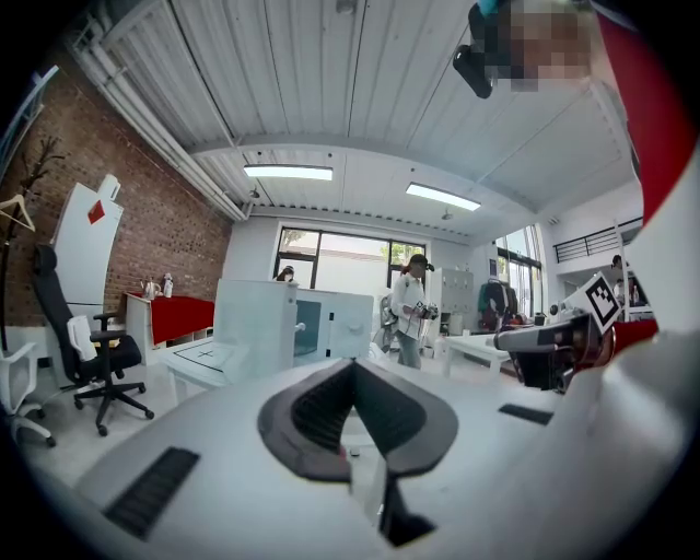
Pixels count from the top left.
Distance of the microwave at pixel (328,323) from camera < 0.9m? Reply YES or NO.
YES.
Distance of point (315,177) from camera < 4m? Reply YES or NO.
YES.
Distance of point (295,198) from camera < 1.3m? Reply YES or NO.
NO.
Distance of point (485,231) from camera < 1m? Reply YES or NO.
NO.
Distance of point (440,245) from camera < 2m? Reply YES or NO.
NO.
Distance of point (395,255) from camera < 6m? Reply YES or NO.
YES.
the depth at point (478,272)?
3.82m.
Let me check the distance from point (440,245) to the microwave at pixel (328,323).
4.15m.
